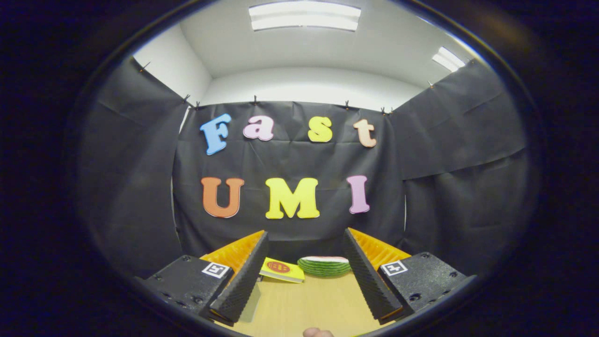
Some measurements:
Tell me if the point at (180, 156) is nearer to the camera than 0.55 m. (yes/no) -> No.
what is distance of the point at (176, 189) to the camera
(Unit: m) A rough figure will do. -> 0.79 m.
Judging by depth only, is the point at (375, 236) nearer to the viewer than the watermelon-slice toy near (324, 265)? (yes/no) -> No.
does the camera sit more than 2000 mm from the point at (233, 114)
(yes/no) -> No.
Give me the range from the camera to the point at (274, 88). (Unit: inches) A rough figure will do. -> 53 in.
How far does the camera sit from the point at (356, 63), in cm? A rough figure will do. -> 136 cm.
